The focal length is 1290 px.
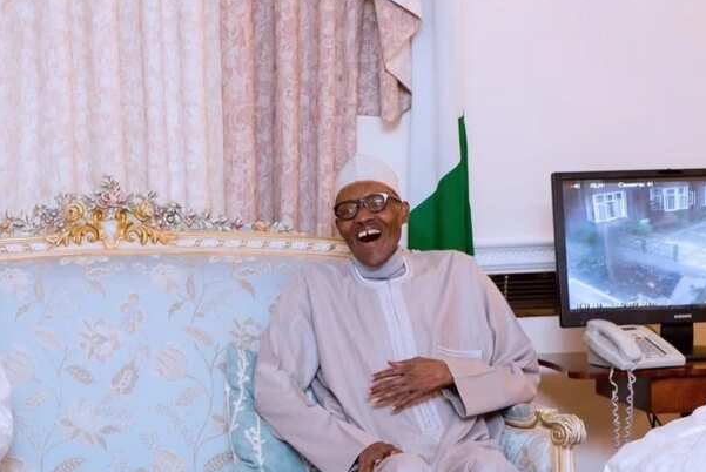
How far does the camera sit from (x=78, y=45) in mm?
4420

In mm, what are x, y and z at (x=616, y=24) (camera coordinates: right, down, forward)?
(1071, -862, 5271)

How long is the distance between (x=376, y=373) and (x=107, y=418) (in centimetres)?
82

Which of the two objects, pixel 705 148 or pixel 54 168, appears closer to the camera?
pixel 54 168

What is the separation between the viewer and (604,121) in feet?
17.2

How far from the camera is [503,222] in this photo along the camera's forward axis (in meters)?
5.11

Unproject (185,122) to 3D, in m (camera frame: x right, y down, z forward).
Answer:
(-0.58, -0.39, 4.49)

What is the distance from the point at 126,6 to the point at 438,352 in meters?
1.63

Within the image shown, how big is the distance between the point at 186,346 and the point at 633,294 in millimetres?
1683

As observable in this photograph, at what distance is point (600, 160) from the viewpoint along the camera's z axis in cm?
524

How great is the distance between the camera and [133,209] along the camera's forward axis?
412 centimetres

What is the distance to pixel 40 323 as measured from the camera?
12.8 feet

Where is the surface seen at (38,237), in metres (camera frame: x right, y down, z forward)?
(-0.98, 0.01, 4.03)

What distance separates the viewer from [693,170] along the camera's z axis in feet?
15.7

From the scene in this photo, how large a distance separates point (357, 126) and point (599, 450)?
170 centimetres

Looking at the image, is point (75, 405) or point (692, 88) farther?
point (692, 88)

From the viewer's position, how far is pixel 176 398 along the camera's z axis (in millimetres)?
3932

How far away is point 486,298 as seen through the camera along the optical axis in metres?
4.11

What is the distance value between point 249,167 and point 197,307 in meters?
0.70

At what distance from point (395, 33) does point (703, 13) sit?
145 centimetres

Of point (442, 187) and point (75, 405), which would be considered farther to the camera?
point (442, 187)
